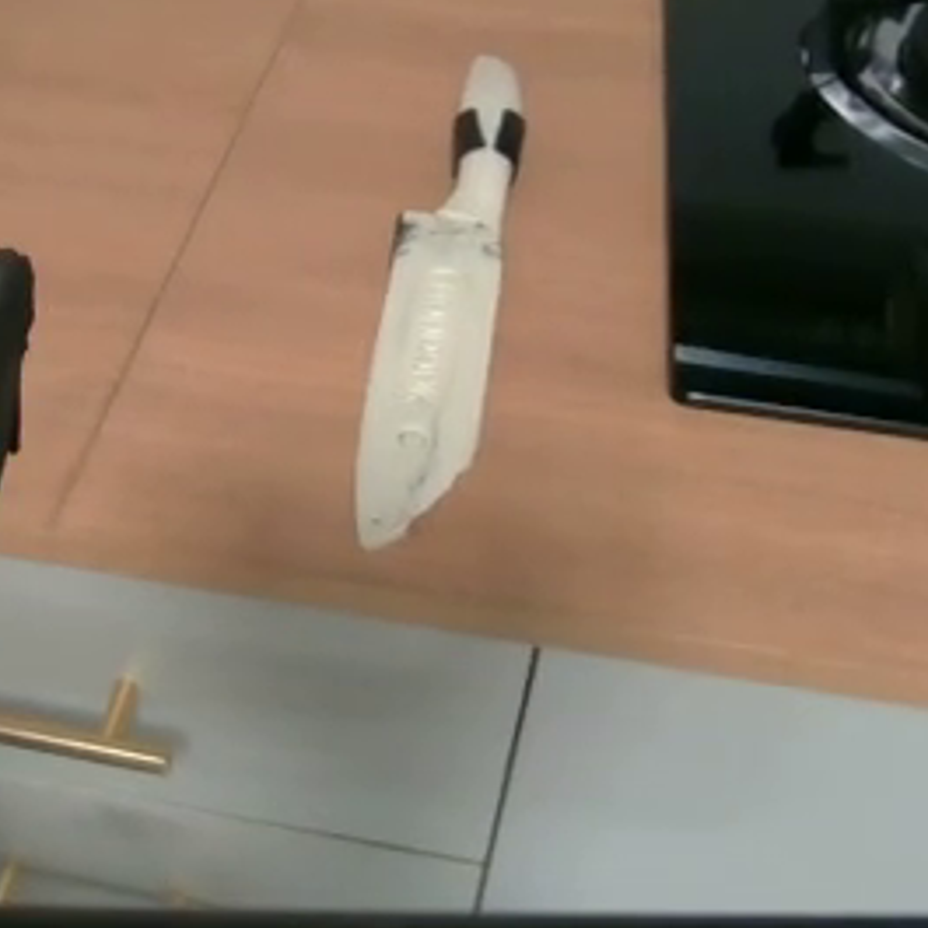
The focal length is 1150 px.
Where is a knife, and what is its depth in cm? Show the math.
Pixel: (435, 323)
Opposite edges: (387, 296), (497, 313)
Span in the image = sqrt((497 - 387)^2 + (313 - 296)^2) = 111 px
Actual span ≈ 4.0 cm
Distance from the camera = focal length * actual span / span in the image = 1150 * 4.0 / 111 = 41.4 cm
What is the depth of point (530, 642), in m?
0.344
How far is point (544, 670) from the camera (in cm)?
37.9
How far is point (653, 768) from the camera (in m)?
0.429
